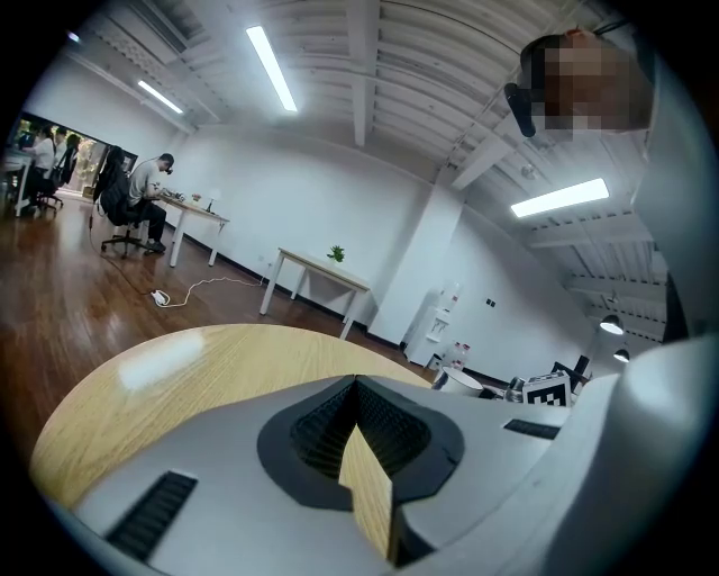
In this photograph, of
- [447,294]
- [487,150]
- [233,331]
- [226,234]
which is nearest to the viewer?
[233,331]

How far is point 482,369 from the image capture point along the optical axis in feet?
8.862

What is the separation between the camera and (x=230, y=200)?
2.408 m

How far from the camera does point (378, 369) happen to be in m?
0.346

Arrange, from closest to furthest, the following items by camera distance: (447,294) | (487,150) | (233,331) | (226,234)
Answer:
1. (233,331)
2. (487,150)
3. (447,294)
4. (226,234)

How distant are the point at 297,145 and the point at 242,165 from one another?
3.534 ft

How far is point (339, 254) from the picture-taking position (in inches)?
81.32

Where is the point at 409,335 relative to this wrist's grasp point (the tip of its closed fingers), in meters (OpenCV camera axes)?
(0.817, 0.744, 2.471)

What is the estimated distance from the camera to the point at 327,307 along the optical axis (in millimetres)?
2646

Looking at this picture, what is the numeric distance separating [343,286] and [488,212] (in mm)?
2689

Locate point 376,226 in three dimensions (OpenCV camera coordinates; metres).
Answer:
(0.288, -0.886, 2.451)

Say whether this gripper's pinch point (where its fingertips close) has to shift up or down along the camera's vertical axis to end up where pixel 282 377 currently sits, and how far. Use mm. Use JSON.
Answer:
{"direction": "down", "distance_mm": 84}

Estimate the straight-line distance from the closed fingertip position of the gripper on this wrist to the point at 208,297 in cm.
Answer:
197.2

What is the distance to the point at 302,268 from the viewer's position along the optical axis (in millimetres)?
2533

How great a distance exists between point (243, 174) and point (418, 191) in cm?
299.8

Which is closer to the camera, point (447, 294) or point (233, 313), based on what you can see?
point (233, 313)

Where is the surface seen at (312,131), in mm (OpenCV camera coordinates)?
(-730, -2528, 2152)

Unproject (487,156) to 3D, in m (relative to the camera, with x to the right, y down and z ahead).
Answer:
(1.407, -1.405, 1.310)

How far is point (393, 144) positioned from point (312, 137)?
1.293 m

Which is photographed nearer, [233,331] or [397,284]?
[233,331]

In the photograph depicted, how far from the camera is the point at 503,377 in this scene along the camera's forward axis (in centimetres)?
273.6

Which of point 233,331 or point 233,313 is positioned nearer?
point 233,331

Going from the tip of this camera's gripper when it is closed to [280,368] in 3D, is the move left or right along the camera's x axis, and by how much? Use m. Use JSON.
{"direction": "left", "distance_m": 0.129}

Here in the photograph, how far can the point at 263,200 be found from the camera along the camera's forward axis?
2.412m

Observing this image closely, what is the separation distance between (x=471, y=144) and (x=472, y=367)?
3615mm

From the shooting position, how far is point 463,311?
2.555 meters

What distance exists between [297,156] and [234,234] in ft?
5.533
